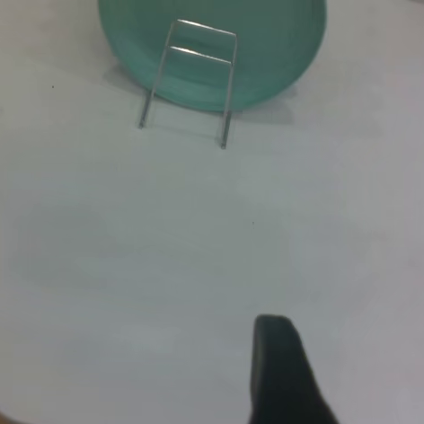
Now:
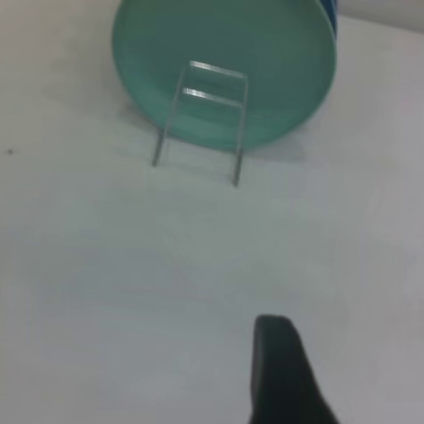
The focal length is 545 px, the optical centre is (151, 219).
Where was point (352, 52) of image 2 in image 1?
[341, 16]
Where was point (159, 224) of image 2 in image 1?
[146, 186]
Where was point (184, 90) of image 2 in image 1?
[172, 48]
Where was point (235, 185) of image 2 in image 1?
[223, 149]
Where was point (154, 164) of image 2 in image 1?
[140, 126]
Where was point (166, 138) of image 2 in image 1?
[153, 100]
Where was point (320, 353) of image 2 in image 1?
[306, 313]
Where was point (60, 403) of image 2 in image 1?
[46, 363]
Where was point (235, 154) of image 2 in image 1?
[223, 117]
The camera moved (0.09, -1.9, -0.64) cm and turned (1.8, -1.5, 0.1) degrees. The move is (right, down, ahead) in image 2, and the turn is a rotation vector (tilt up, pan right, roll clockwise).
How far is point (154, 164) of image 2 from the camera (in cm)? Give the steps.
Same point in image 1: (140, 126)
Lens distortion: small
With the camera's turn undone = (140, 126) rotated by (-1.8, 1.5, -0.1) degrees = (154, 144)
Shift in y = 144 − 164 = -20 px
Pixels from centre = 144 − 219 = -75 px
Depth = (focal length × move down − pixels from centre × move ahead) / shift = (545 × (-1.9) − (-75) × (-0.64)) / (-20) = (-1035.5 − 48) / (-20) = -1083.5 / (-20) = 54.2 cm
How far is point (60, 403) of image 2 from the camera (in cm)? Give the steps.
Same point in image 1: (46, 363)
Lens distortion: small
With the camera's turn undone = (46, 363) rotated by (-1.8, 1.5, -0.1) degrees = (60, 381)
Shift in y = 381 − 403 = -22 px
Pixels from centre = 381 − 219 = 162 px
Depth = (focal length × move down − pixels from centre × move ahead) / shift = (545 × (-1.9) − 162 × (-0.64)) / (-22) = (-1035.5 − (-103.68)) / (-22) = -931.82 / (-22) = 42.4 cm
